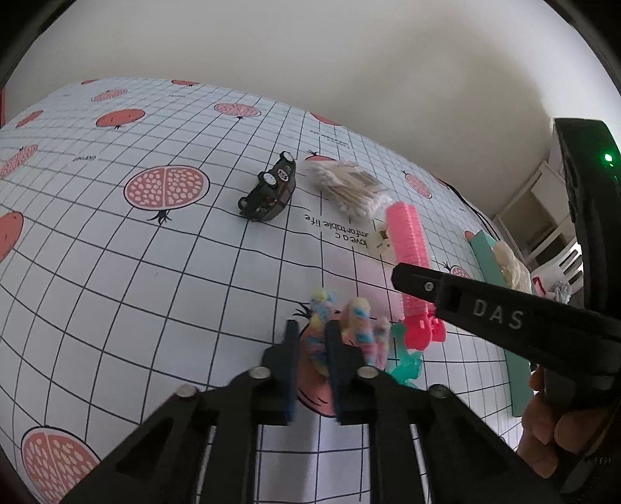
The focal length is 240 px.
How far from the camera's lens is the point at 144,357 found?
9.1 centimetres

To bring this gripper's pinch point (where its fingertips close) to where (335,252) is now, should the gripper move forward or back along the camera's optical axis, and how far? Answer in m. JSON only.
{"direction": "forward", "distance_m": 0.054}

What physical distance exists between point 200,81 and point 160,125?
30.9cm

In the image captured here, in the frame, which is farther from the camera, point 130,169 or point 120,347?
point 130,169

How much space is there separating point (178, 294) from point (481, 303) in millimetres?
139

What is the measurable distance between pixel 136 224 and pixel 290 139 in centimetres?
22.5

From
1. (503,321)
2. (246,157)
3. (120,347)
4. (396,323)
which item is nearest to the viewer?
(503,321)

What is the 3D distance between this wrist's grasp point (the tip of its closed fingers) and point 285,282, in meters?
0.036

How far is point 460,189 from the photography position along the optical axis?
0.569 m

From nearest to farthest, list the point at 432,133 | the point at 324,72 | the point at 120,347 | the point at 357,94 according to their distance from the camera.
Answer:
the point at 120,347 < the point at 324,72 < the point at 357,94 < the point at 432,133

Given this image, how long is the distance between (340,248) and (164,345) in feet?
0.470

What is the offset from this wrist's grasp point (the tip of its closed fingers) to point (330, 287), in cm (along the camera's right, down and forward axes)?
(1.5, -2.1, 3.2)

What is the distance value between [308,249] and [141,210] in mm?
128

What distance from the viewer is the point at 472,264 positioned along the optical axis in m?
0.290

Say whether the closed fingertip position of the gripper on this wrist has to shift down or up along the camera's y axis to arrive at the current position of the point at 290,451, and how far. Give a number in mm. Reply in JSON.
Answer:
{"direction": "down", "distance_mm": 56}

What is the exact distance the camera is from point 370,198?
7.98 inches

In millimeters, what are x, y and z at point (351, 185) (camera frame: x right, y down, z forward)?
(38, -74, 207)

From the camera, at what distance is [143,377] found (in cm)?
8.5

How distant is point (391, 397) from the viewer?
0.064m

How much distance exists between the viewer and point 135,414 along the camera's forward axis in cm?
7.2

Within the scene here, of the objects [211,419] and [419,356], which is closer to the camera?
[211,419]

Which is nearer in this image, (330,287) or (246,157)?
(330,287)

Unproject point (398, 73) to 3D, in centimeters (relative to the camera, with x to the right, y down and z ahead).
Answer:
(19.2, -41.7, 36.1)

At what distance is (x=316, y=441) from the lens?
0.325 feet

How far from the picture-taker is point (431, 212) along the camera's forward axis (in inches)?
12.82

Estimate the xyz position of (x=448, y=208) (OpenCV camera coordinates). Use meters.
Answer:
(0.259, -0.109, 0.381)

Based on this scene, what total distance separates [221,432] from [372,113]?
58.0 cm
